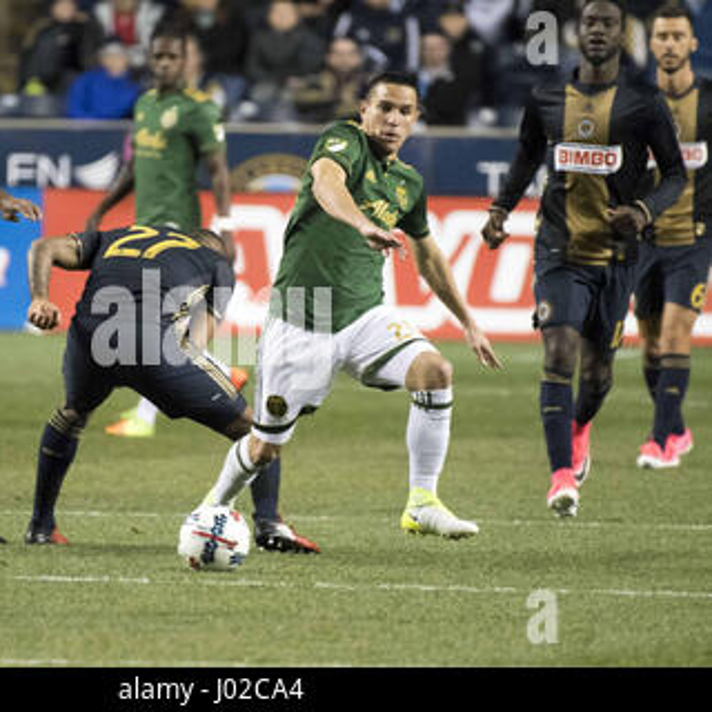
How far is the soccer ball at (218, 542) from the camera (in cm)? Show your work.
Opposite edges: (178, 538), (251, 538)
Real span: about 27.9 cm
Span in pixels = 251 - 178 = 73 px
Focal length: about 4070 px
Depth = focal length * real span / span in pixels = 4070 * 27.9 / 73 = 1555.5 cm
